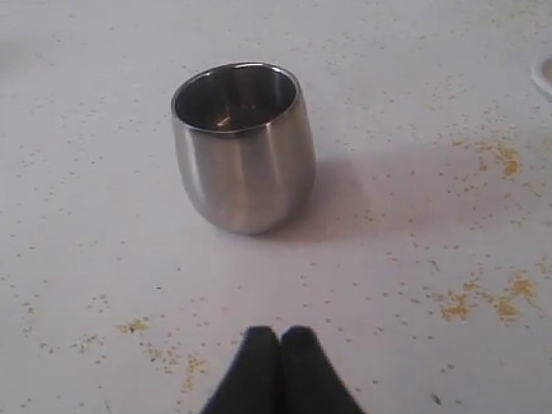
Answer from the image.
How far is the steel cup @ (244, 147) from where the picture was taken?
The camera is 305 mm from the steel cup @ (244, 147).
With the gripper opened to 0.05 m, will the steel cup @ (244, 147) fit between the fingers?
No
